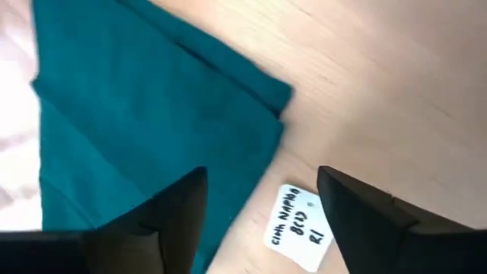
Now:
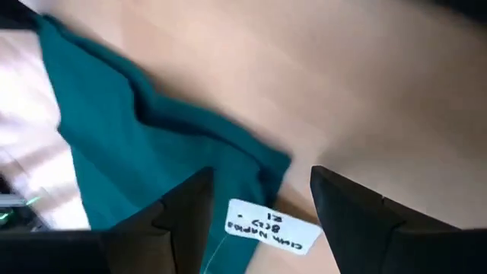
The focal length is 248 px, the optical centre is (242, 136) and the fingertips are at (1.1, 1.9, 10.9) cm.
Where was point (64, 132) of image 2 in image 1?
[39, 85]
